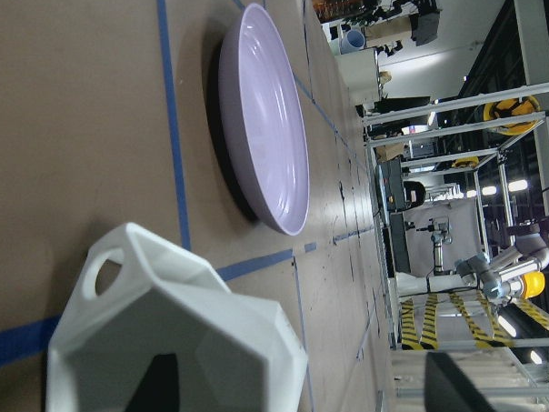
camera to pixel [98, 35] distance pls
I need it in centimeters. approx. 18.9 cm
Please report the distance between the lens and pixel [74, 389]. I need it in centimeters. approx. 13.8 cm
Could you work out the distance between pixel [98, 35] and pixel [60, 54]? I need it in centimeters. approx. 3.0 cm
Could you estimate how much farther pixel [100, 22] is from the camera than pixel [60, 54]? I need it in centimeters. approx. 2.7 cm
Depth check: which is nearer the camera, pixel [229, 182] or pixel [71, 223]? pixel [71, 223]
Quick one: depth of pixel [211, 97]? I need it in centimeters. approx. 30.0 cm
